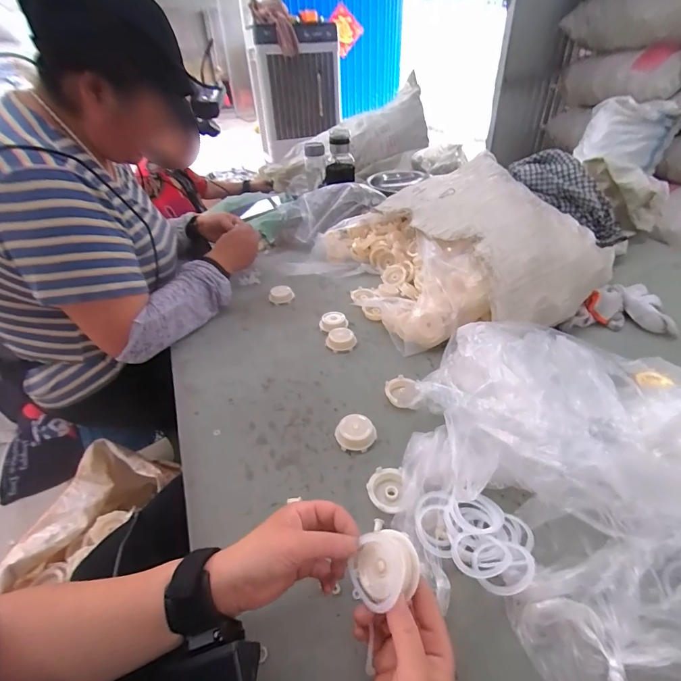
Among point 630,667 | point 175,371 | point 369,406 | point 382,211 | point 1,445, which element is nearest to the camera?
point 630,667

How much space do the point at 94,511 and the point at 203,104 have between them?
77.8 cm

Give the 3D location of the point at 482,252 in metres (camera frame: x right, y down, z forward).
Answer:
(0.241, -0.149, 0.639)

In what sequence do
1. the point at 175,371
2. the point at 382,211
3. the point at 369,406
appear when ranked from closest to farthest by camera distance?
the point at 369,406 → the point at 175,371 → the point at 382,211

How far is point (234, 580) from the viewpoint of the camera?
29.1 centimetres

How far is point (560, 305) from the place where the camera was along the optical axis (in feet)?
2.096

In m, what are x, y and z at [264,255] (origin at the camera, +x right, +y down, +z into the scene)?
(-0.203, -0.226, 1.006)

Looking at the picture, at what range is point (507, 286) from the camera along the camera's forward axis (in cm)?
61.5

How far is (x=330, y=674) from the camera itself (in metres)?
0.319

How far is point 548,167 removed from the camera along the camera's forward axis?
92.3 centimetres

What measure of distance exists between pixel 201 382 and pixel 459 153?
1.209 meters

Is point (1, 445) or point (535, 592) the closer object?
point (535, 592)

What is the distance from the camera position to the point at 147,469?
0.710 m

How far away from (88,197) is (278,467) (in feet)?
1.652

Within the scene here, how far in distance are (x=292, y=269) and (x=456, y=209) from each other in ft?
1.274

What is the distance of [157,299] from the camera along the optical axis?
0.689m

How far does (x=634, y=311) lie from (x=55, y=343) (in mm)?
1088

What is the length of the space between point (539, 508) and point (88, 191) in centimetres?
75.4

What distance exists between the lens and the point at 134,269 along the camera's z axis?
646 millimetres

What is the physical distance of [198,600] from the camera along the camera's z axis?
28.5cm

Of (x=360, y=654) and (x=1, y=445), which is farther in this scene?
(x=1, y=445)

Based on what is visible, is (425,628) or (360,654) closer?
(425,628)

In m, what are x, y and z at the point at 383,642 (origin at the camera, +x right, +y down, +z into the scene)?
(0.035, 0.249, 0.311)
